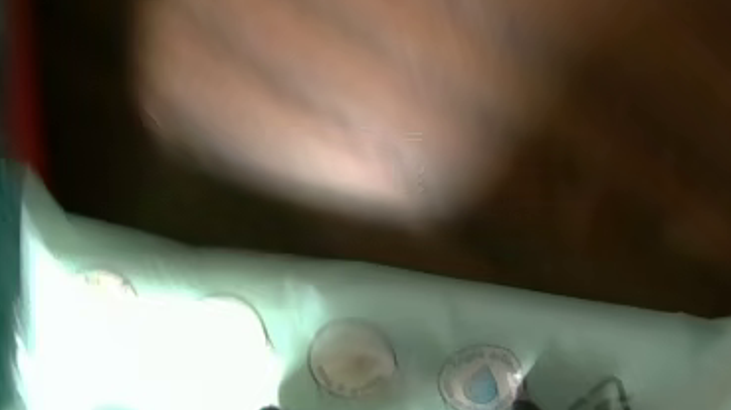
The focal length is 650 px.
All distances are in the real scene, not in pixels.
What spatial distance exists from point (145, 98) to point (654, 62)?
81mm

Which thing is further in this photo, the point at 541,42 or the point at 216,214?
the point at 216,214

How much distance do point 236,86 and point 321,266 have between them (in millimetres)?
33

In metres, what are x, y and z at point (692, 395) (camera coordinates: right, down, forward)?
(0.049, 0.028, 0.093)

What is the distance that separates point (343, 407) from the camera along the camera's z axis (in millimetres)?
100

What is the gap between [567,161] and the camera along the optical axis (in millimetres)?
94

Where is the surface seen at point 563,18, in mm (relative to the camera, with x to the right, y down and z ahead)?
(27, -26, 88)

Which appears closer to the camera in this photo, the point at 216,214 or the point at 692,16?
the point at 692,16

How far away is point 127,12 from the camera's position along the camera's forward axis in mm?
108

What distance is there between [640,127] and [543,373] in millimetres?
38

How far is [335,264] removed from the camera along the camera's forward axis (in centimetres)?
10.4

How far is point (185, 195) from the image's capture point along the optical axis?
0.116m

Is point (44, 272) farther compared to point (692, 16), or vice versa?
point (44, 272)

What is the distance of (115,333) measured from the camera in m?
0.105

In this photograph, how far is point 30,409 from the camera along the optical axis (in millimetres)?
115

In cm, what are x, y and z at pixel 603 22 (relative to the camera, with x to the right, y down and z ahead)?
(3.2, -2.5, 8.7)

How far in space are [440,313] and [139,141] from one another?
0.061 m

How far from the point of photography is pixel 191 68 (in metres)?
0.108

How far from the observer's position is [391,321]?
0.317 feet

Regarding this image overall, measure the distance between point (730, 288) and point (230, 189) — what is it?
0.081 meters

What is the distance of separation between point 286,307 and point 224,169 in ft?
0.093
